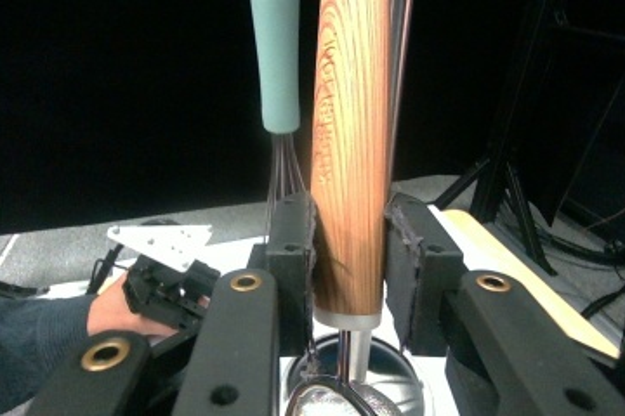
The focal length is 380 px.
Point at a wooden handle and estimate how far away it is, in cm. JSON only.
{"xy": [349, 181], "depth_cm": 9.5}
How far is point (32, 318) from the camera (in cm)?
36.7
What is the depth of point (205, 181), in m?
1.358
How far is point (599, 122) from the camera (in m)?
1.147
